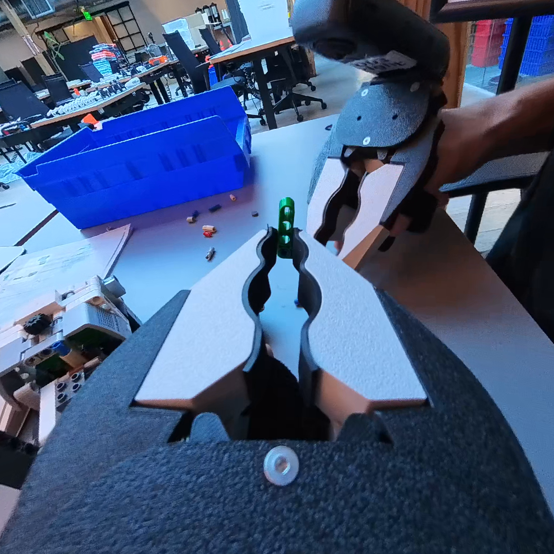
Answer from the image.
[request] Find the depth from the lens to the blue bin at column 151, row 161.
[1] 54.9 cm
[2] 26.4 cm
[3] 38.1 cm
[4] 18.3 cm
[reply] 3
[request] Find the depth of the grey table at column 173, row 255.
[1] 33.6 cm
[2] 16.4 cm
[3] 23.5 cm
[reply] 1
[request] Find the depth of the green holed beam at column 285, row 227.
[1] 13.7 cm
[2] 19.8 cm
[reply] 1
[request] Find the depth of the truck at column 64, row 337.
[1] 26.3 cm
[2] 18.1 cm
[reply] 2
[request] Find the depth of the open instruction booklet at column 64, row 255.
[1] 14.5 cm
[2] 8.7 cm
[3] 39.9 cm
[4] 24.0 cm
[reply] 3
